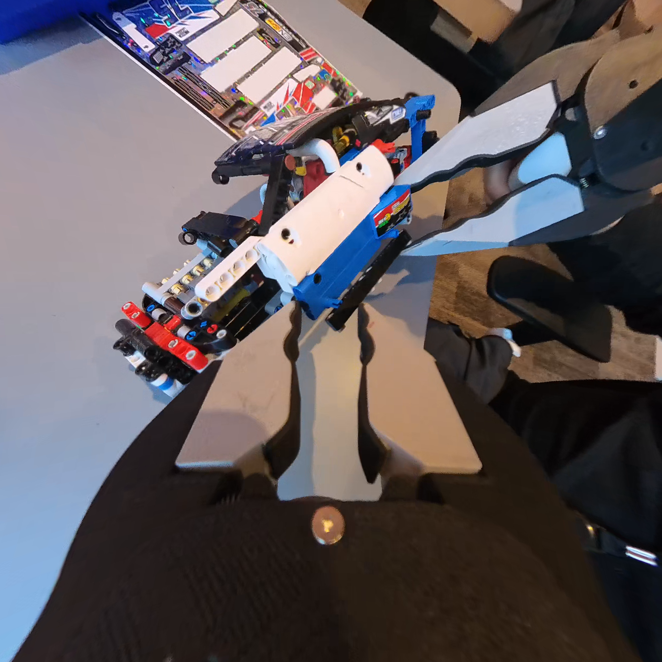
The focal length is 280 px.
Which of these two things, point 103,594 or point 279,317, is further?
point 279,317

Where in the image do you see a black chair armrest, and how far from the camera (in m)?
[548,304], 0.384 m

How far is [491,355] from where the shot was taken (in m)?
0.393

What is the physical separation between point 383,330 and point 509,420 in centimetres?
32.9

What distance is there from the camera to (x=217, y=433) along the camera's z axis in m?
0.070

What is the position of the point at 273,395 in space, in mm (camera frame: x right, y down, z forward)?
(-17, 19, 81)

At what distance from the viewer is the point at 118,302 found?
0.616 feet

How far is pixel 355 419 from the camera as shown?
23.2 centimetres

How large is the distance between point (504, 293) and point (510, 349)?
0.302 feet

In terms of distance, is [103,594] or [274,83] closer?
[103,594]

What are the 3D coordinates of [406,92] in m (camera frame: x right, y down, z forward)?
(0.091, -0.288, 0.336)

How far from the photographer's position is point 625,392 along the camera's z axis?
29.7cm

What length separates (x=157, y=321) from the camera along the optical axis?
0.134 metres

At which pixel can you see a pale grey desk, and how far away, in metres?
(71, 179), 0.192 metres

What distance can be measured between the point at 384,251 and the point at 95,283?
19.0cm

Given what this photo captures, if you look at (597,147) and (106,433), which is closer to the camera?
(597,147)

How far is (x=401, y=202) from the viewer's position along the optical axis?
6.58 inches

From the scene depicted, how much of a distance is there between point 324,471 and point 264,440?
0.548 feet

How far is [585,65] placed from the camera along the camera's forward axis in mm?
144
